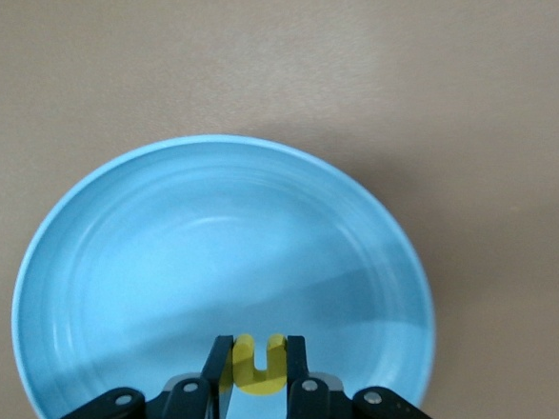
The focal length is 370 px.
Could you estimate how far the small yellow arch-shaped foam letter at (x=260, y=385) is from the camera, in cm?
around 14.0 cm

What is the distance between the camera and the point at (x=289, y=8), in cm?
around 17.0 cm

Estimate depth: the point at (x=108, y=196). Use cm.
around 17.1 cm

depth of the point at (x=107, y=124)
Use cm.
around 17.9 cm

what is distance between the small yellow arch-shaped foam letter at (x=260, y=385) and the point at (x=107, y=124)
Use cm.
around 13.8 cm

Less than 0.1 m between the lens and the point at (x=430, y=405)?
no

